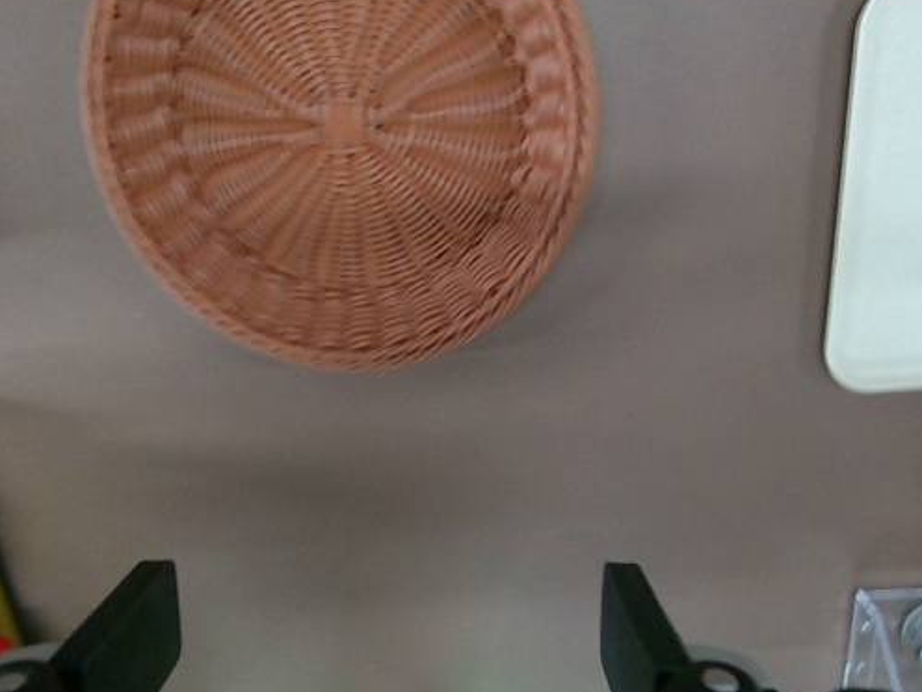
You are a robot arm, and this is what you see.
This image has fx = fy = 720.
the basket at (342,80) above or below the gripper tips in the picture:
above
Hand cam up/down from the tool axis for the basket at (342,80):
up
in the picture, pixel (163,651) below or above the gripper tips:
below
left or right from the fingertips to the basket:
left
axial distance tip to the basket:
11.9 in
